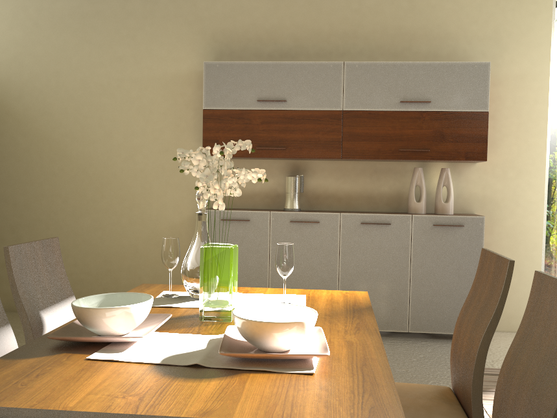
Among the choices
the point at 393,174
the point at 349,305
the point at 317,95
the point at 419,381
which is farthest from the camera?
the point at 393,174

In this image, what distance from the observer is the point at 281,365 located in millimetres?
1445

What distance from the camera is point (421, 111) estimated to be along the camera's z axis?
4614mm

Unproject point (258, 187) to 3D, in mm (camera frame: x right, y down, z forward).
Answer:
(-178, -187, 5114)

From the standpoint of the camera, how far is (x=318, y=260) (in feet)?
15.6

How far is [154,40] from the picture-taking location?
16.9 feet

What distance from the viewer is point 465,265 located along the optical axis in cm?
463

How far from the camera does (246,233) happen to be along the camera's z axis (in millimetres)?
4797

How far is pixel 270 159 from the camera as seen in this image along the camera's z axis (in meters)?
5.09

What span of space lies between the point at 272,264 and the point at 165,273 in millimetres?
1080

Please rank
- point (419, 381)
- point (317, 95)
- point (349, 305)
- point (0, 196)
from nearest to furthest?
point (349, 305)
point (419, 381)
point (317, 95)
point (0, 196)

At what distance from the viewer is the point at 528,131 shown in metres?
4.87

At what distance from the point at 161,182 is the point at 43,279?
3.08 meters

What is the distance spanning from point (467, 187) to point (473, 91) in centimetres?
84

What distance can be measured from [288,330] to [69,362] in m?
0.56

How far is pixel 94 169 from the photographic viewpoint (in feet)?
17.2

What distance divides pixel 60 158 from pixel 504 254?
159 inches

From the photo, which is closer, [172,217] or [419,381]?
[419,381]

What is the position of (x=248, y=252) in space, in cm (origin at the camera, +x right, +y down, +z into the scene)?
(-25, 37, 480)

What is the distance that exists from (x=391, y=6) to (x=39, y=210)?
12.0ft

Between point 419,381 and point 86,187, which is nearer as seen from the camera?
point 419,381

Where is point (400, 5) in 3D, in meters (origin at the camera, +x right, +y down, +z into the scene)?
(1.04, -1.74, 4.93)

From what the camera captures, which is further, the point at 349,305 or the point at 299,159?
the point at 299,159
